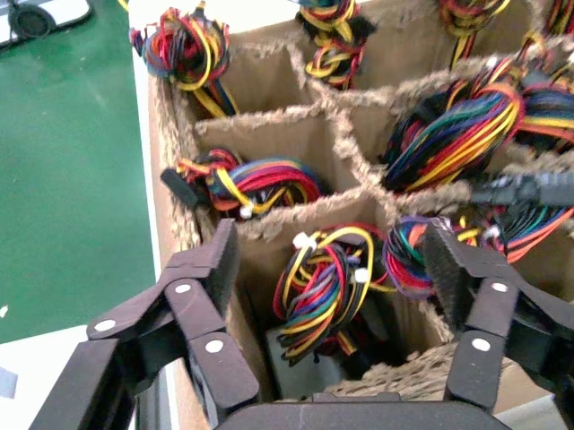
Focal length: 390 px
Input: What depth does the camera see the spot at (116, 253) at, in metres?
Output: 1.199 m
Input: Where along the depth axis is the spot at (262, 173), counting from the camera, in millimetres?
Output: 220 mm
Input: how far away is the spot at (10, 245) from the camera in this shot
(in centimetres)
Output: 125.0 cm
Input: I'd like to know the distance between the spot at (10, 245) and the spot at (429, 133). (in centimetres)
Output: 140.9 cm
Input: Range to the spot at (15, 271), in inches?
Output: 47.2 in
